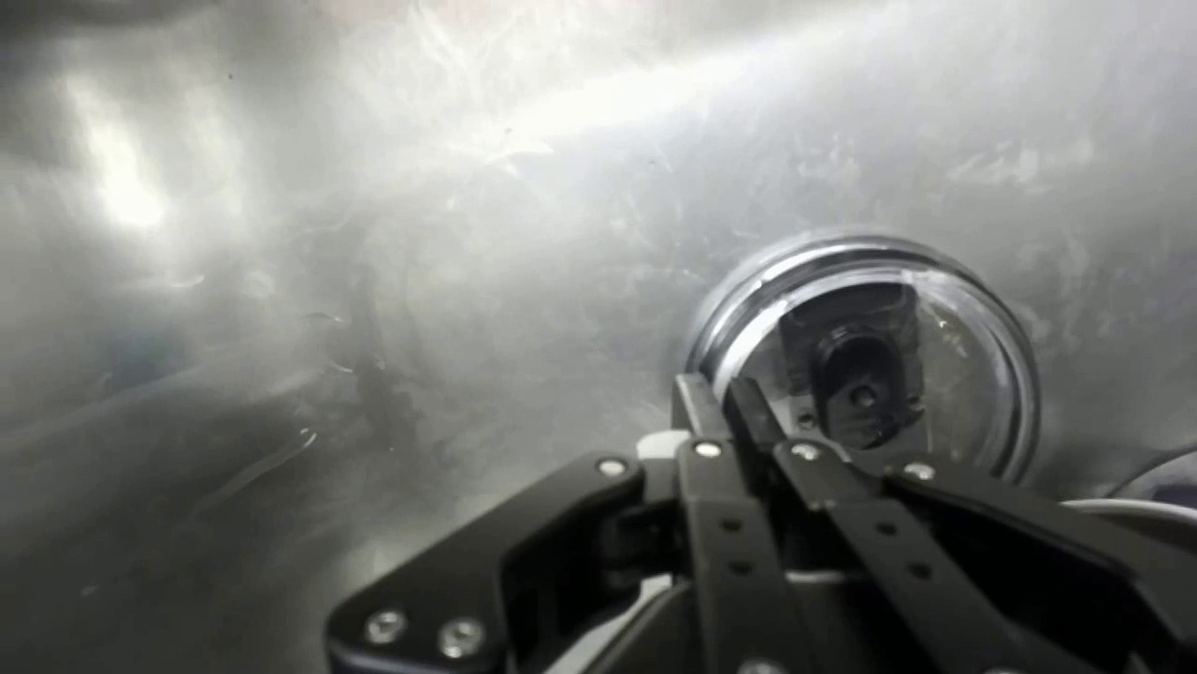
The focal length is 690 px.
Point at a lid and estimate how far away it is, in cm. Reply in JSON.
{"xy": [879, 344], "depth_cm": 17.4}
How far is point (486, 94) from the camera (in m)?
0.172
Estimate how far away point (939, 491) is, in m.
0.114
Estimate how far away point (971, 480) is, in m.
0.118
